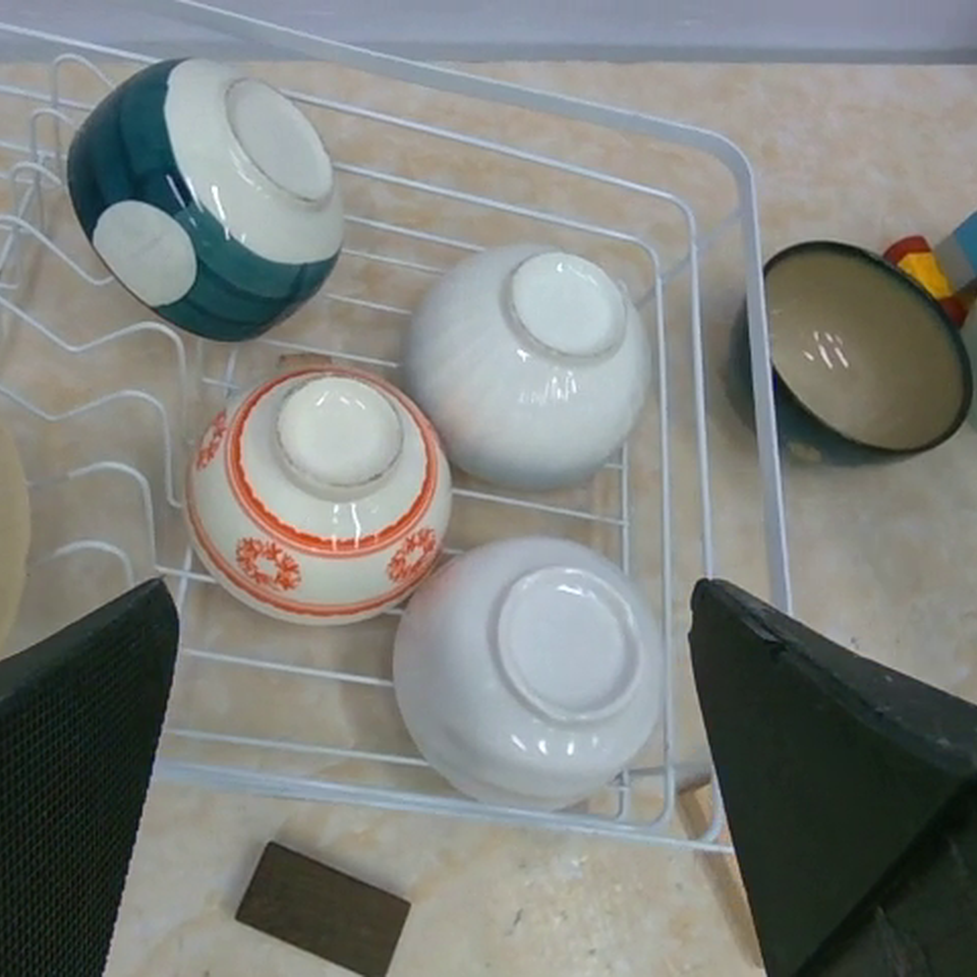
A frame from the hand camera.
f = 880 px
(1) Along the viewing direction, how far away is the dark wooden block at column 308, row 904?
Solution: 32.6 cm
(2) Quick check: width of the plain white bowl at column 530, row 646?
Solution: 10.1 cm
